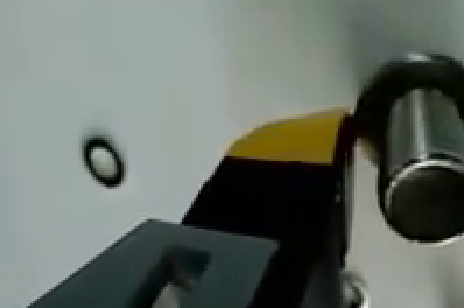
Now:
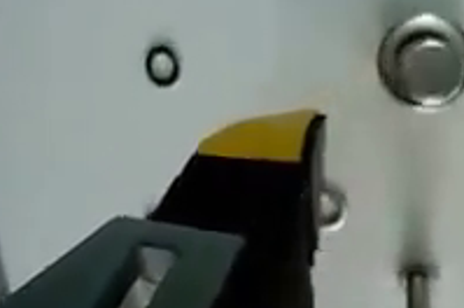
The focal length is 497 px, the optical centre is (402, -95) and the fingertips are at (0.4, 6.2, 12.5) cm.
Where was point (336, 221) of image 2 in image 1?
[360, 307]
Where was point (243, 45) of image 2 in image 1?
[191, 122]
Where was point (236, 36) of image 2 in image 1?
[180, 112]
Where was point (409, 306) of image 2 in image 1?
out of view
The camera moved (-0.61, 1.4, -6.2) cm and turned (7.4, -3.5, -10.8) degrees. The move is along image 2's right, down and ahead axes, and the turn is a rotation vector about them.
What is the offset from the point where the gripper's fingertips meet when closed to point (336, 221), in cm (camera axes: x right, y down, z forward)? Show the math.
Match in image 1: (360, 307)
Lens distortion: too large to triangulate
Depth ≈ 17.2 cm
Right of the camera ≈ -2.7 cm
Down from the camera ≈ 13.0 cm
Offset = (right, down, depth) - fingertips = (-2.7, 13.0, 17.2) - (0.4, 6.2, 12.5) = (-3.1, 6.8, 4.7) cm
Is that point where the fingertips would close? no
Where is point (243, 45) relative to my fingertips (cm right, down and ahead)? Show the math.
Match in image 1: (191, 122)
Lens distortion: too large to triangulate
Depth ≈ 19.4 cm
Right of the camera ≈ -6.6 cm
Down from the camera ≈ 5.9 cm
Offset = (right, down, depth) - fingertips = (-6.6, 5.9, 19.4) - (0.4, 6.2, 12.5) = (-7.0, -0.3, 6.9) cm
Is that point where the fingertips would close? no
